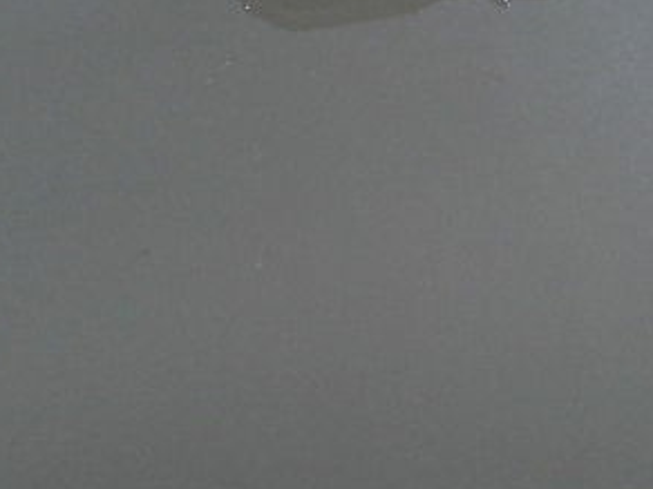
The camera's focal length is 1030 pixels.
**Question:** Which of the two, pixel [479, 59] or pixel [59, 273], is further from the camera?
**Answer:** pixel [479, 59]

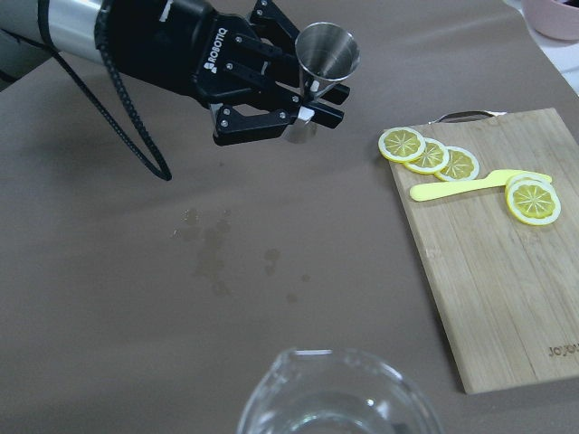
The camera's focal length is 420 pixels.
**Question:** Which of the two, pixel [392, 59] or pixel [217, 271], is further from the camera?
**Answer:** pixel [392, 59]

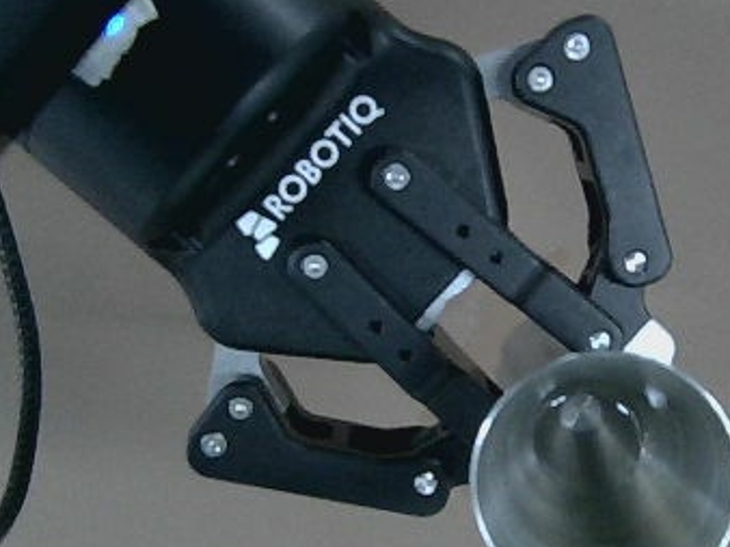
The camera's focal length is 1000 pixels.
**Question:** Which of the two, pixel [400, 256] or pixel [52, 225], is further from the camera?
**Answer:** pixel [52, 225]

